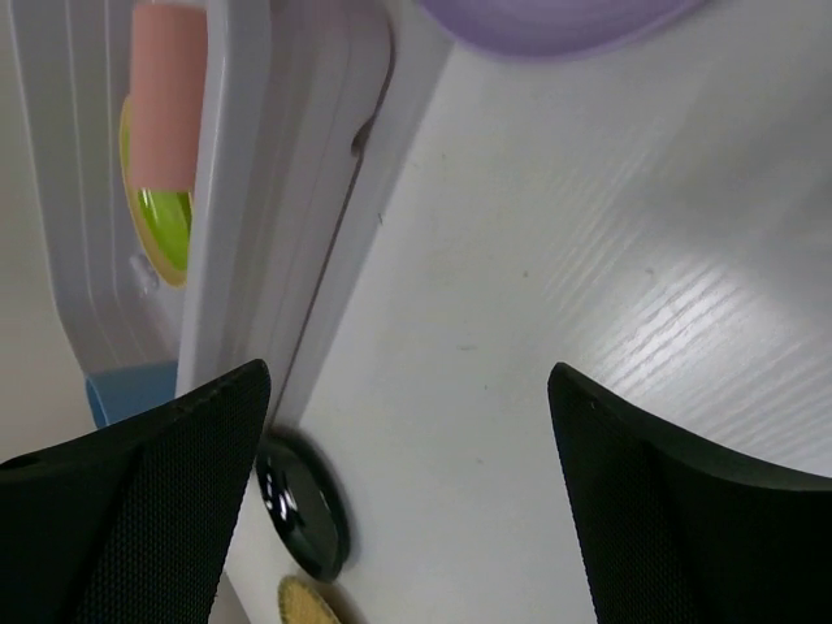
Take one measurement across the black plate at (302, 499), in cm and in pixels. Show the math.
Actual size ≈ 14.4 cm
Edges: (273, 433), (335, 577)
Size in the image = √((335 − 273)² + (577 − 433)²) = 157 px
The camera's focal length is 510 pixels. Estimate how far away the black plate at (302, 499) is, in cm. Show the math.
Depth = focal length × actual size / size in the image = 510 × 14.4 / 157 = 46.8 cm
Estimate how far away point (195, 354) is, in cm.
30.1
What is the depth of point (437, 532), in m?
0.35
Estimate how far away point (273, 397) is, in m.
0.47
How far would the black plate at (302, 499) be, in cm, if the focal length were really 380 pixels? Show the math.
Depth = focal length × actual size / size in the image = 380 × 14.4 / 157 = 34.9 cm
